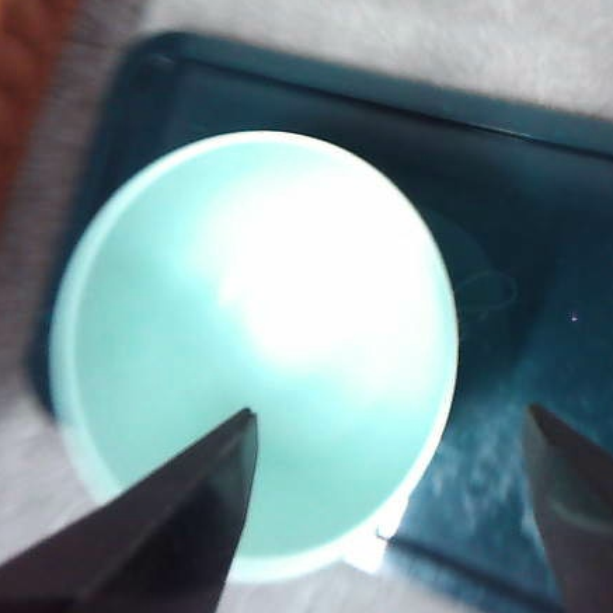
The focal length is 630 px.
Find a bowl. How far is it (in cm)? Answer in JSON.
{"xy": [258, 348], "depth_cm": 23.3}
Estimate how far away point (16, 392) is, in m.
0.268
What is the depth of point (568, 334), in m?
0.206
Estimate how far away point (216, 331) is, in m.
0.228
